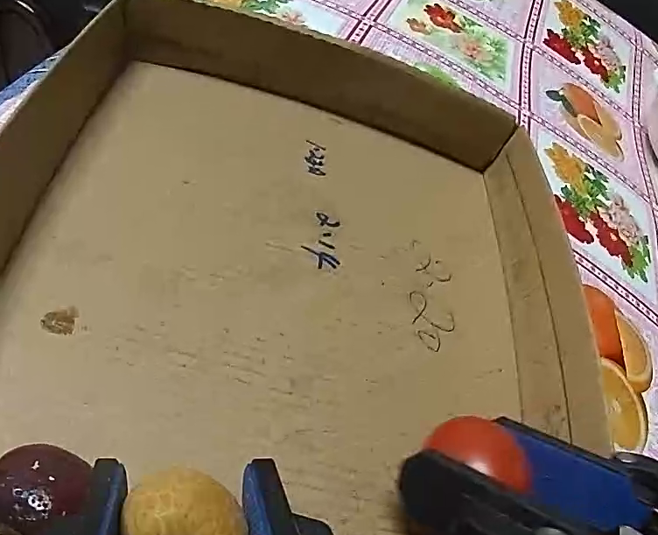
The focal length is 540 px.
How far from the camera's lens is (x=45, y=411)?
13.0 centimetres

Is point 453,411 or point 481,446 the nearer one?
point 481,446

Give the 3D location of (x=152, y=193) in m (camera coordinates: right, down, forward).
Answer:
(-0.064, -0.028, 0.192)

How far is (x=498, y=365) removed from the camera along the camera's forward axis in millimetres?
204

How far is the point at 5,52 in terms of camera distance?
1.117 m

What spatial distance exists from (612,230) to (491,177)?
0.340 ft

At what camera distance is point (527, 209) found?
24.2cm

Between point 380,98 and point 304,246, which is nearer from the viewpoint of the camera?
point 304,246

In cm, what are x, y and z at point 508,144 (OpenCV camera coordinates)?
(9.7, -6.4, 26.9)

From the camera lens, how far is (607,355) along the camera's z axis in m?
0.241

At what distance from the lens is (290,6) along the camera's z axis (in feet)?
1.111

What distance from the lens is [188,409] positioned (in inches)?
5.77

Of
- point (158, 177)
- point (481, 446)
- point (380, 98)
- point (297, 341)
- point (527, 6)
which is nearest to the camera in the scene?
point (481, 446)

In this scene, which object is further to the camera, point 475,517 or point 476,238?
point 476,238

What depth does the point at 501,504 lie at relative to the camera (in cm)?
10.8

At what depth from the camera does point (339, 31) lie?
336 mm

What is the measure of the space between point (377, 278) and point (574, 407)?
0.290 feet

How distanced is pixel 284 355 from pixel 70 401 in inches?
2.66

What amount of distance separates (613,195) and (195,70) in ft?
0.919

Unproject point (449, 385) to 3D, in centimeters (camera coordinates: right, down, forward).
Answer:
(4.4, 4.0, 18.7)

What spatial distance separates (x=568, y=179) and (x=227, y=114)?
22.0cm

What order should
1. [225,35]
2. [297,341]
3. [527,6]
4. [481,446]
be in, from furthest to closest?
1. [527,6]
2. [225,35]
3. [297,341]
4. [481,446]

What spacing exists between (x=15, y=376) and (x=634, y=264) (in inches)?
13.04
